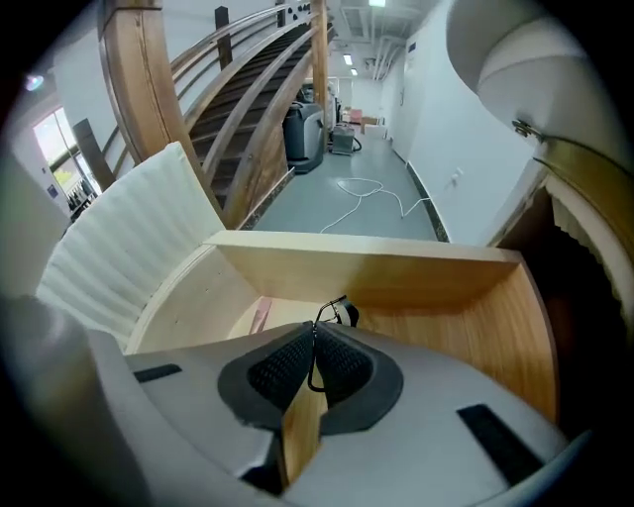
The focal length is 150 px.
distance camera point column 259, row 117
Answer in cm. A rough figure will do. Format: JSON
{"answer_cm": 85}
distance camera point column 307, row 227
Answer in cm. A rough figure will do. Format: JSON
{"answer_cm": 103}
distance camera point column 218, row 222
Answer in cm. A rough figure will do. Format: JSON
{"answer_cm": 11}
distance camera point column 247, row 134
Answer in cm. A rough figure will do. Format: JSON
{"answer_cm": 86}
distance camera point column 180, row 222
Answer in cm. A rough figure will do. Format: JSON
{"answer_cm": 8}
